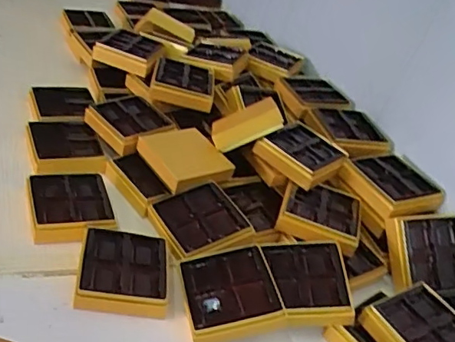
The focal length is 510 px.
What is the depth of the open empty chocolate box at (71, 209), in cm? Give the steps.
Opposite edges: (29, 210), (113, 210)
Physical span: about 10.2 cm
Span in pixels = 113 - 29 = 84 px
Depth = focal length * physical span / span in pixels = 510 * 10.2 / 84 = 61.9 cm
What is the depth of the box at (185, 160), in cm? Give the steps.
Opposite edges: (137, 143), (233, 172)
Physical span: about 13.9 cm
Span in pixels = sqrt((233 - 137)^2 + (172 - 143)^2) = 100 px
Depth = focal length * physical span / span in pixels = 510 * 13.9 / 100 = 70.9 cm
